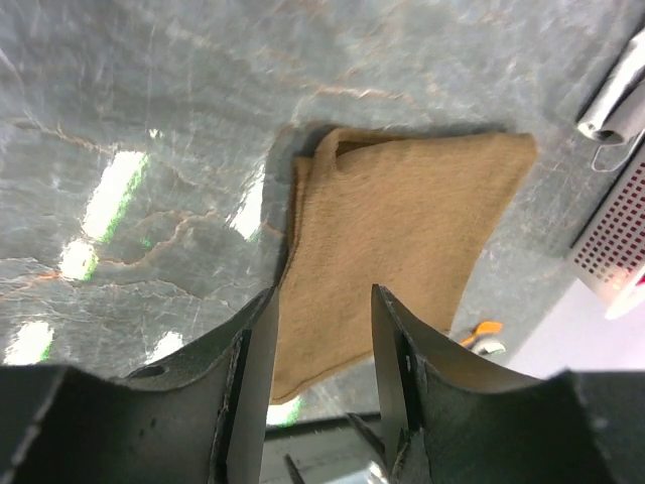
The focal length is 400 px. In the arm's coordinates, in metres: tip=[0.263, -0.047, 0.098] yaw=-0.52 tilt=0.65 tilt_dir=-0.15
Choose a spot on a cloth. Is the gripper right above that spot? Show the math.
Cloth: at (397, 212)
Spot straight below the gripper: (224, 191)
Error right in the picture ≈ 0.121 m
Error up in the picture ≈ -0.053 m
Picture right, in the arm's axes = (cos(yaw), sin(yaw)) = (cos(-0.52), sin(-0.52)) = (0.868, -0.497)
Picture up, in the arm's axes = (-sin(yaw), cos(yaw)) = (0.497, 0.868)
Move = error right × picture right + error up × picture up = 0.121 × (0.868, -0.497) + (-0.053) × (0.497, 0.868) = (0.079, -0.106) m
Goal = tip + move = (0.263, -0.047) + (0.079, -0.106) = (0.342, -0.153) m
Length of the move = √(0.079² + (-0.106)²) = 0.132 m
Lined up (within 0.02 m)? 0.132 ≥ 0.02, so no
